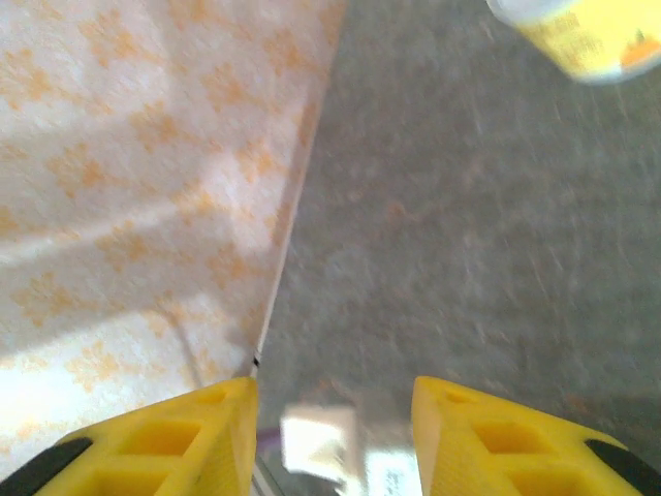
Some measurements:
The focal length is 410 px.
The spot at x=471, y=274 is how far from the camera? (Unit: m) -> About 0.245 meters.
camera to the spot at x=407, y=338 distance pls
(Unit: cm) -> About 27.9 centimeters.
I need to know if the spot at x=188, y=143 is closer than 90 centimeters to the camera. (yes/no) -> Yes.
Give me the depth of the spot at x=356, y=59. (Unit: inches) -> About 16.4 inches.
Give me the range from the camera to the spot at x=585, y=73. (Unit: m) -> About 0.202 meters.
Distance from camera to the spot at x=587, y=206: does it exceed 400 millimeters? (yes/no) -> No.
